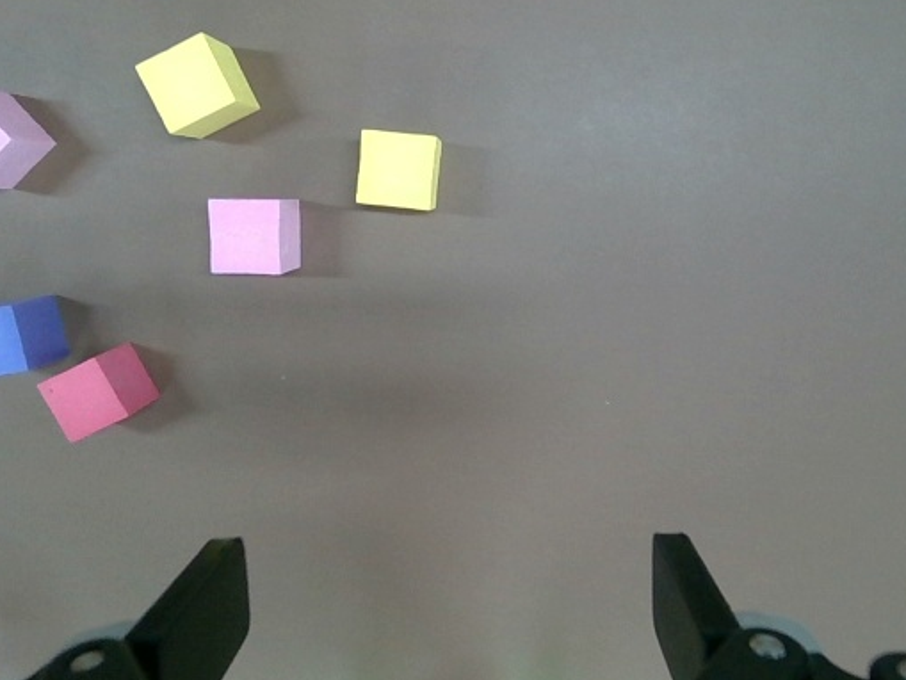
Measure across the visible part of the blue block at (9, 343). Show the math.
Actual size ≈ 6.1 cm
Edge pixels: (1, 303), (15, 372)
Apparent size = sqrt((15 - 1)^2 + (372 - 303)^2) = 70 px
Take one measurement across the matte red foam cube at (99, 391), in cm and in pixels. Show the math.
Actual size ≈ 5.9 cm
Edge pixels: (84, 361), (115, 423)
Apparent size = sqrt((115 - 84)^2 + (423 - 361)^2) = 69 px
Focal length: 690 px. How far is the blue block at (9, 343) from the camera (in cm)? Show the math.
Distance from the camera = focal length * actual size / apparent size = 690 * 6.1 / 70 = 60.1 cm
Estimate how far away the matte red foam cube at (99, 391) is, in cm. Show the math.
Distance from the camera = focal length * actual size / apparent size = 690 * 5.9 / 69 = 59.0 cm
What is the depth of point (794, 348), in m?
0.639
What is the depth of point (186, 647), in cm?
11.9
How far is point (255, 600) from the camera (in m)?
0.687
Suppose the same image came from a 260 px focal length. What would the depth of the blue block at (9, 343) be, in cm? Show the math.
Distance from the camera = focal length * actual size / apparent size = 260 * 6.1 / 70 = 22.7 cm
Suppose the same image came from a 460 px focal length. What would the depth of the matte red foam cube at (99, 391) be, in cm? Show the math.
Distance from the camera = focal length * actual size / apparent size = 460 * 5.9 / 69 = 39.3 cm
